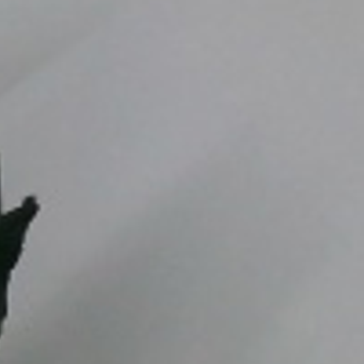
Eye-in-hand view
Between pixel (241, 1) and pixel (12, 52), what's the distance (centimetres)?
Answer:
7.8
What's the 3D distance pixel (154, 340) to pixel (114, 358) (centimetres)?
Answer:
1.1
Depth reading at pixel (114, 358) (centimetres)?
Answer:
19.4
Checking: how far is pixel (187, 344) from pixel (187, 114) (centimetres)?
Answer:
6.9
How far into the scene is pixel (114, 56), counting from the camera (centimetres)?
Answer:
23.7
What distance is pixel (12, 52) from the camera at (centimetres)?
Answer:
22.9
